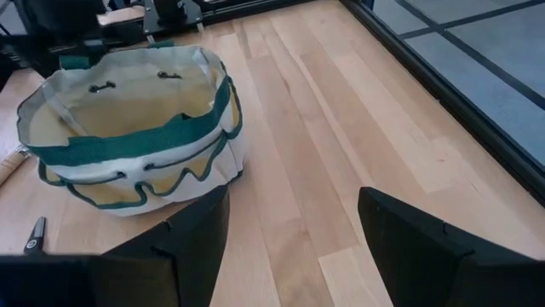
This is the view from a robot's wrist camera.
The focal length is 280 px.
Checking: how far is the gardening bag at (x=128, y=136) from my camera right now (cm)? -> 23.3 cm
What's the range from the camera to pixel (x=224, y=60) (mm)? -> 507 mm
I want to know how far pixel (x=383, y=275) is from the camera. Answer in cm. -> 8.8 cm
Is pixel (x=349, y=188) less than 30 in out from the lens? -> yes
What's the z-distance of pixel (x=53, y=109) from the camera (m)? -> 0.265 m
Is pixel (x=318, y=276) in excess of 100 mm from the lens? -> yes
